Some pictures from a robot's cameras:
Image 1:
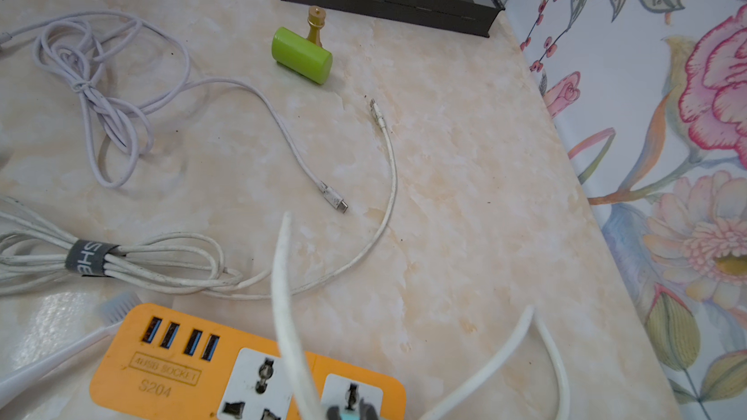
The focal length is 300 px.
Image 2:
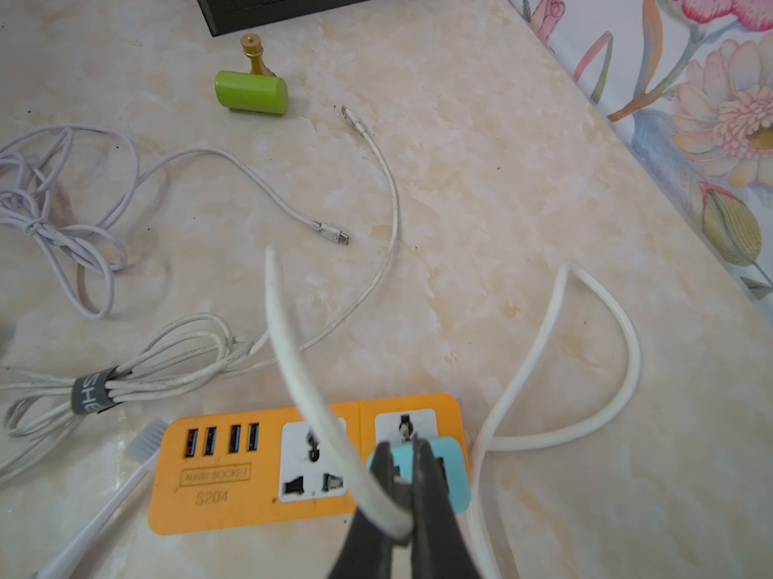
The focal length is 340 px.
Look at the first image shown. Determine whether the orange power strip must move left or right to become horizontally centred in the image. right
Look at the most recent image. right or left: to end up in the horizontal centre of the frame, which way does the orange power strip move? right
